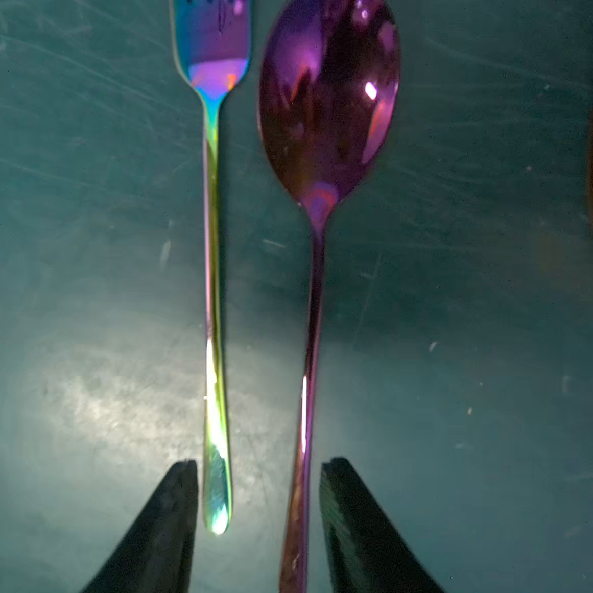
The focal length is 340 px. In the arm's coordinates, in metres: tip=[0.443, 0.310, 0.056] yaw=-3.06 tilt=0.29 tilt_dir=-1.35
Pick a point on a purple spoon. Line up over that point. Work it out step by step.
Purple spoon: at (329, 77)
Spot straight below the gripper: (268, 418)
Offset right in the image ≈ 0.016 m
Offset up in the image ≈ 0.108 m
Image right, in the arm's axes = (cos(yaw), sin(yaw)) = (cos(-3.06), sin(-3.06)) = (-0.997, -0.082)
Image up, in the arm's axes = (-sin(yaw), cos(yaw)) = (0.082, -0.997)
Move = offset right × image right + offset up × image up = 0.016 × (-0.997, -0.082) + 0.108 × (0.082, -0.997) = (-0.007, -0.109) m
New position = tip + move = (0.443, 0.310) + (-0.007, -0.109) = (0.436, 0.201) m
Length of the move = √((-0.007)² + (-0.109)²) = 0.109 m
Lined up before moving (within 0.02 m)? 0.109 ≥ 0.02, so no
